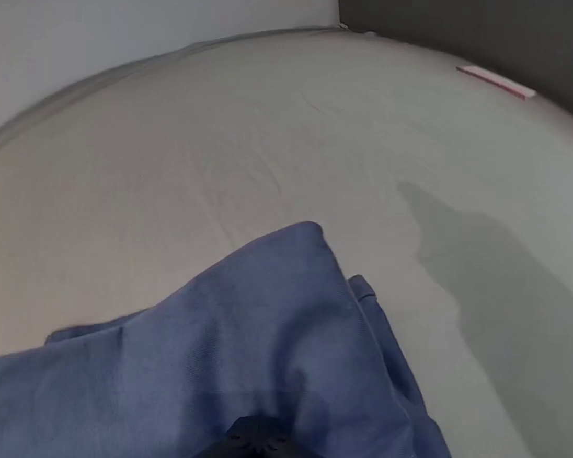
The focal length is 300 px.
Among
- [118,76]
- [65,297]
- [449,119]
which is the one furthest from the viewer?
[118,76]

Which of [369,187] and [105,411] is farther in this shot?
[369,187]

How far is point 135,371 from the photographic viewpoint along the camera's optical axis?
4.68 inches

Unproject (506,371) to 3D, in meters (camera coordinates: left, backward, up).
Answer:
(-0.130, -0.127, -0.073)

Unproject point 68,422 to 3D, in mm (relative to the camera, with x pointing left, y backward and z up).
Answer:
(109, -98, -91)

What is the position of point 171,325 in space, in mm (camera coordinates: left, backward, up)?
(57, -132, -46)

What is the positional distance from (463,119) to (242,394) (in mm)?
455

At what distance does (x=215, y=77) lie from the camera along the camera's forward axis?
22.05 inches

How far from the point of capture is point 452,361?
136 mm

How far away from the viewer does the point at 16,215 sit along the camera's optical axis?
0.28 metres

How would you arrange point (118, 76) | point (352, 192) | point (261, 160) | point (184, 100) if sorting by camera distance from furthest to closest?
1. point (118, 76)
2. point (184, 100)
3. point (261, 160)
4. point (352, 192)

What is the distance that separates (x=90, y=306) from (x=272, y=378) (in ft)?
0.47

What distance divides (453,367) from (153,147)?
1.213 feet

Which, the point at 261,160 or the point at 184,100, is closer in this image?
the point at 261,160

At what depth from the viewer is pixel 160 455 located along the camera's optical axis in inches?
3.64

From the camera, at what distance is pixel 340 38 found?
2.998 ft

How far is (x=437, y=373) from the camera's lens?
5.20 inches

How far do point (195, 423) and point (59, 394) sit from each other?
0.265 ft

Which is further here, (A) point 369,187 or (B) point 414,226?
(A) point 369,187

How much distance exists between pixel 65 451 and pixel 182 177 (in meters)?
0.24

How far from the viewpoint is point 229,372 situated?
11.7 cm

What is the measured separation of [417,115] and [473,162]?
0.12 meters

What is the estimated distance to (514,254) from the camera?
19.1 cm
